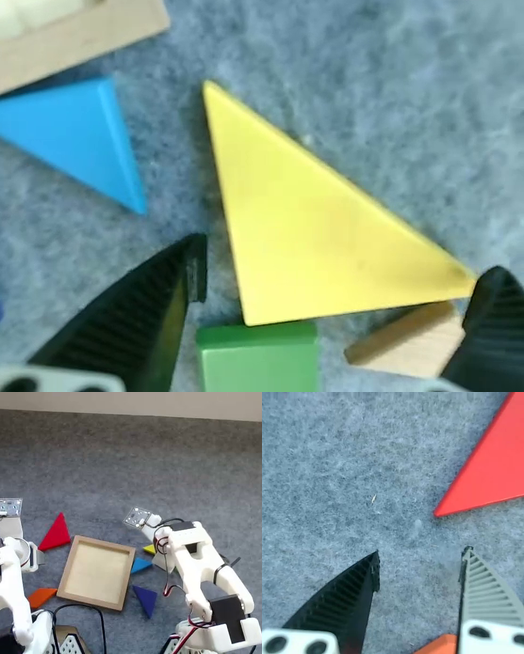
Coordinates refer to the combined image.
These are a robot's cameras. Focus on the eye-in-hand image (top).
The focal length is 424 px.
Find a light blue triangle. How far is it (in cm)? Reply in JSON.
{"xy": [72, 134], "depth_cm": 9.5}
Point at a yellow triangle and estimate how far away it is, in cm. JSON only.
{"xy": [308, 213], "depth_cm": 10.4}
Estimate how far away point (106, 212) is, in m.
0.113
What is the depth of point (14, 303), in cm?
12.3
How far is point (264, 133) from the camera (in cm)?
10.0
